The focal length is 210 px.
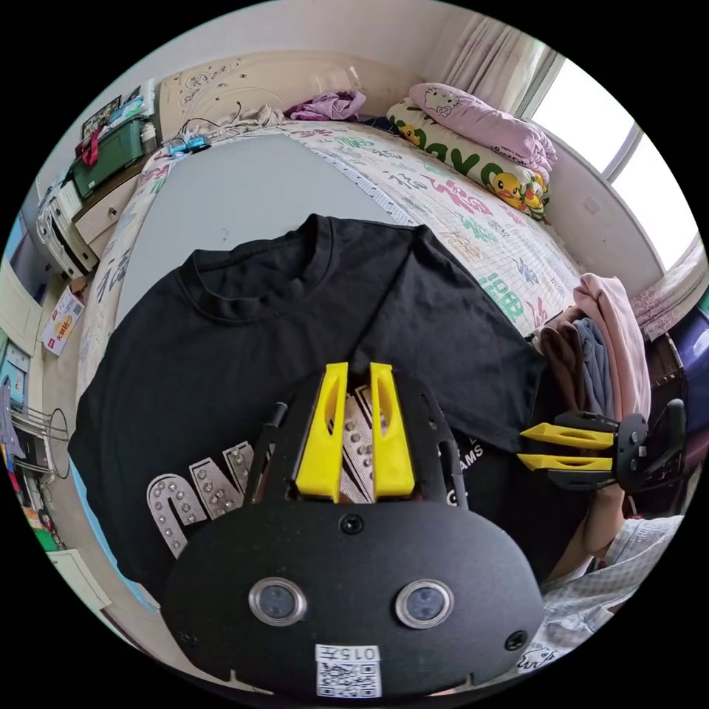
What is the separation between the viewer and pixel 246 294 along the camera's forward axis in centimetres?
22.0

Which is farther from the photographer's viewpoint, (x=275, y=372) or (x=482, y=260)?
(x=482, y=260)

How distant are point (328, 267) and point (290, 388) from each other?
0.536ft

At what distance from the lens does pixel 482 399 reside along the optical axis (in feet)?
0.76

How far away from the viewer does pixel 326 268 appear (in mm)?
255

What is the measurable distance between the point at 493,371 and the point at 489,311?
0.09 m

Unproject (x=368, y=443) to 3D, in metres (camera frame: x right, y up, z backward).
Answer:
(0.011, -0.079, -0.191)

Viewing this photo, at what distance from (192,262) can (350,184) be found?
1.326 feet

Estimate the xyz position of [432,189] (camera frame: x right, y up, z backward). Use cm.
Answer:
(23.7, 54.2, -49.4)

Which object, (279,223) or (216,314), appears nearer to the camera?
(216,314)

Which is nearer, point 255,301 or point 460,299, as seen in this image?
point 255,301

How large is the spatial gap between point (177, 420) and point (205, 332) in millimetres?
102

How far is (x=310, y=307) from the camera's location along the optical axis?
232 millimetres

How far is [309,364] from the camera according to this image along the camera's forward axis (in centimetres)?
20.8

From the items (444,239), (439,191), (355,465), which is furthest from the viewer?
(439,191)

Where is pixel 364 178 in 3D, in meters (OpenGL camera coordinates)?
(0.019, 0.489, -0.425)

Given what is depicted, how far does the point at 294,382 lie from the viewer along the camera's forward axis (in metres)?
0.20

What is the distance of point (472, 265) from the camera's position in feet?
1.18

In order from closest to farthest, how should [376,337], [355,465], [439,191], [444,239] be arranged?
1. [355,465]
2. [376,337]
3. [444,239]
4. [439,191]

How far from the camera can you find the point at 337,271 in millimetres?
258

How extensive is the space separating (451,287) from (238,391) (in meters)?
0.31

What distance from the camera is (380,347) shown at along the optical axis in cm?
22.9

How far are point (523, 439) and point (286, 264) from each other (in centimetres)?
40.8
